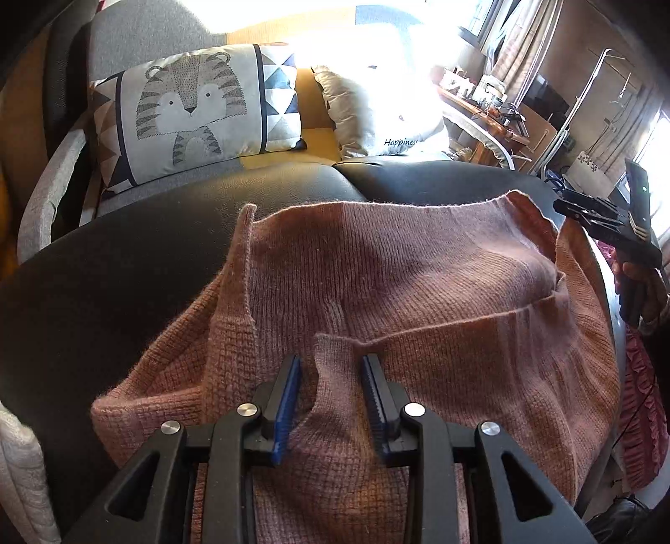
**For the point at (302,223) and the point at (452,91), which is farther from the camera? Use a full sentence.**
Of the point at (302,223) and the point at (452,91), the one with the larger depth is the point at (452,91).

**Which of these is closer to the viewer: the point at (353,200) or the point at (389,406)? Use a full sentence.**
Of the point at (353,200) and the point at (389,406), the one in front from the camera's view is the point at (389,406).

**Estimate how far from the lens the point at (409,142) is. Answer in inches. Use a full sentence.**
From the lens, the point at (409,142) is about 27.4 inches away.

